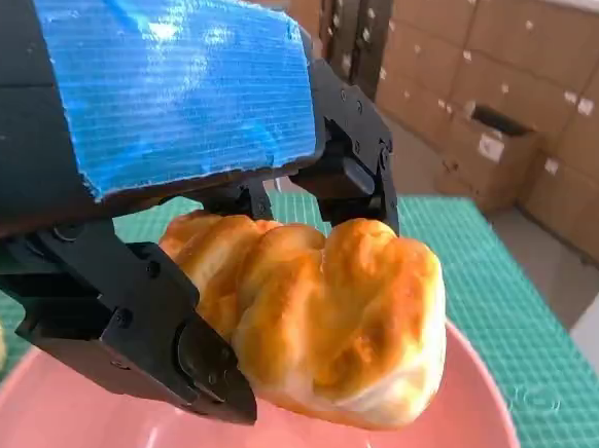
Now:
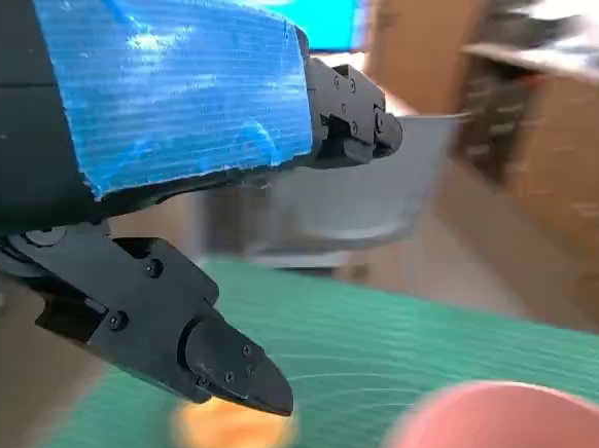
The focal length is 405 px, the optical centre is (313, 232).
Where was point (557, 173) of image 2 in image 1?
[420, 73]
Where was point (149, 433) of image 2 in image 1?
out of view
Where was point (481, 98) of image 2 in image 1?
[347, 5]
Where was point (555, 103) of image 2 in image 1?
[411, 1]
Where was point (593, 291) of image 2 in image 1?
[455, 180]
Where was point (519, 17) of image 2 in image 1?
out of view
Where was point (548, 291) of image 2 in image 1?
[418, 187]
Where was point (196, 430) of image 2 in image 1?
out of view
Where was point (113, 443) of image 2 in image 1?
out of view
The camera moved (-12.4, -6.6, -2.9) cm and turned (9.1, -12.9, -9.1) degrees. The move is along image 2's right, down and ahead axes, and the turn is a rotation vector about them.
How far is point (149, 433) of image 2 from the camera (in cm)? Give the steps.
Same point in image 1: out of view, so can't triangulate
Estimated depth ~ 30.7 cm
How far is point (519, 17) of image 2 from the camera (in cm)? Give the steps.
Same point in image 1: out of view, so can't triangulate
Estimated depth ~ 258.4 cm
